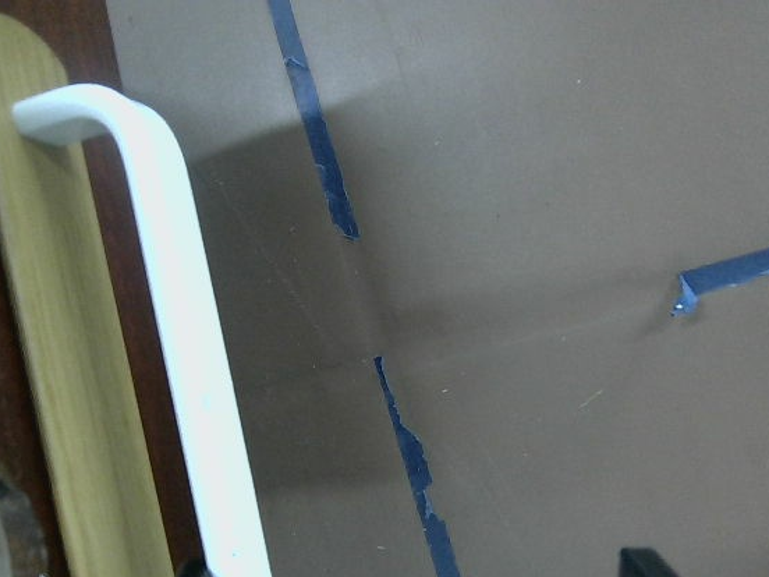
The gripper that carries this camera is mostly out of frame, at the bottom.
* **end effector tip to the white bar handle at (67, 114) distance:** 13.3 centimetres.
